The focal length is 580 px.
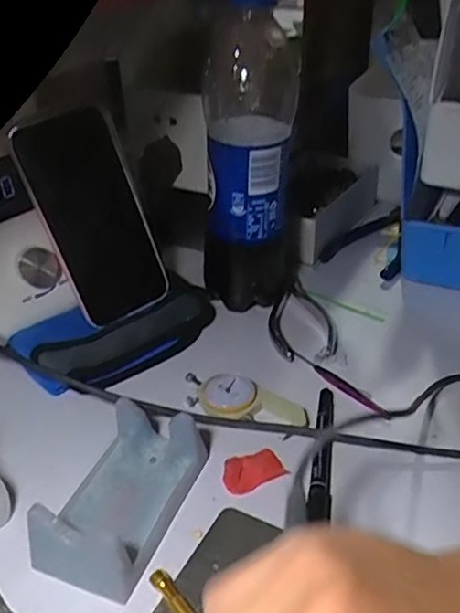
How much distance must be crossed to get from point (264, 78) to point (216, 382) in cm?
21.8

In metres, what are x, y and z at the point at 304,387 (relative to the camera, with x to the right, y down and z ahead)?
(0.054, 0.059, 0.421)

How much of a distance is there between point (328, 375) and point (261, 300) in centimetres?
11.3

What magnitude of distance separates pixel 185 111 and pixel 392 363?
28.3cm

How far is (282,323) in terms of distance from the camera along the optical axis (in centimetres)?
49.3

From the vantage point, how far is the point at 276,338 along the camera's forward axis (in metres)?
0.464

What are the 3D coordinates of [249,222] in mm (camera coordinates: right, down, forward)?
(15, -64, 454)

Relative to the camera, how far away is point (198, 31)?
426 mm

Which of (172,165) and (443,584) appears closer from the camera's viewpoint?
(443,584)

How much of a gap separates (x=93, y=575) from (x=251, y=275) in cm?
28.3

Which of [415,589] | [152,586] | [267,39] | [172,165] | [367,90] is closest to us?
[415,589]

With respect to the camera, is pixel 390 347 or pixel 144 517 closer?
pixel 144 517

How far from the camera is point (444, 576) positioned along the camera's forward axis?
171mm

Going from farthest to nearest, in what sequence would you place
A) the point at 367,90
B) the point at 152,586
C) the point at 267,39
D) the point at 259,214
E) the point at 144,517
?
the point at 367,90, the point at 259,214, the point at 267,39, the point at 144,517, the point at 152,586

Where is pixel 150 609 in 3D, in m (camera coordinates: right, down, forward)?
(-0.040, 0.153, 0.283)

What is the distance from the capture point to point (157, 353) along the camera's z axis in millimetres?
452

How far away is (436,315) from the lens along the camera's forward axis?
513 millimetres

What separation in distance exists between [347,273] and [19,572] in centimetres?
38.5

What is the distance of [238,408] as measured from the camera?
39.0 centimetres

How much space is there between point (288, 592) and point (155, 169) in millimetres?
467

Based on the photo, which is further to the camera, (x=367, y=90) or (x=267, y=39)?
(x=367, y=90)

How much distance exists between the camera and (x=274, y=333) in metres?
0.468

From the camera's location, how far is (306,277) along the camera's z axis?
0.554m
